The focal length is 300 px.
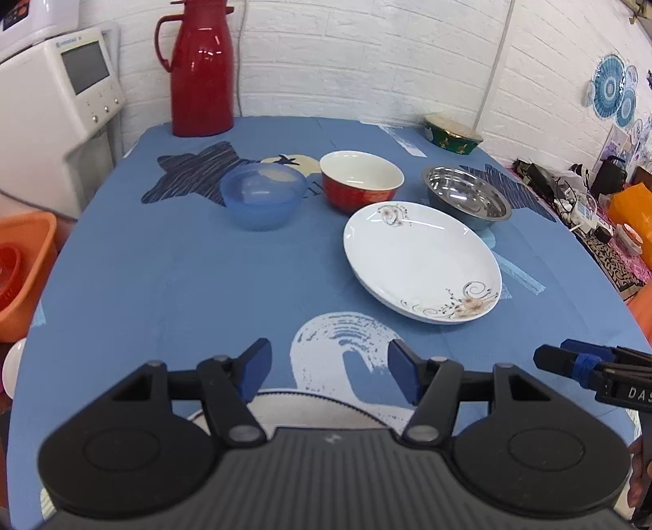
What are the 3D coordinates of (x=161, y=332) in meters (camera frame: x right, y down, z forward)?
(-0.151, 0.053, 0.227)

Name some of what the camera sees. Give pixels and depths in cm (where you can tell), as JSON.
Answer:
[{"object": "red bowl", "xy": [361, 179]}, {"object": "blue-clothed bench", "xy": [163, 277], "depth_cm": 26.8}, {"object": "white floral plate", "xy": [422, 261], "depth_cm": 33.9}, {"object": "blue plastic bowl", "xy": [263, 196]}, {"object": "red thermos jug", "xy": [202, 69], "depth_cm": 44.0}]

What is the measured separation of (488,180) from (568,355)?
0.524m

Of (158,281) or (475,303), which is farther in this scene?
(475,303)

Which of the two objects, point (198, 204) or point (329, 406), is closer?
point (329, 406)

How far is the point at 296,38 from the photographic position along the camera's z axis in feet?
1.719

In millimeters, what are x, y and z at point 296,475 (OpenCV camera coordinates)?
(-8, 38, 47)

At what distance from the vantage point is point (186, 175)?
40.6 centimetres

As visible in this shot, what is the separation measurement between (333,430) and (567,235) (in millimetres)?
645

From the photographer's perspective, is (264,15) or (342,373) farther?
(264,15)

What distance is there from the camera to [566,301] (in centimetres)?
34.4

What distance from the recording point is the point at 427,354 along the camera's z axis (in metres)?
0.257

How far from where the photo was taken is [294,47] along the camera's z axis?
1.769ft

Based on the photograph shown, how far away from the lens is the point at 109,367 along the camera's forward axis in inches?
7.55

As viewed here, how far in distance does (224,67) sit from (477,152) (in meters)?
0.648

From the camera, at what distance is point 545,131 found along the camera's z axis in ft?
2.713

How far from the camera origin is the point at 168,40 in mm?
410

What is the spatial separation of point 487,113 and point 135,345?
98.5 centimetres
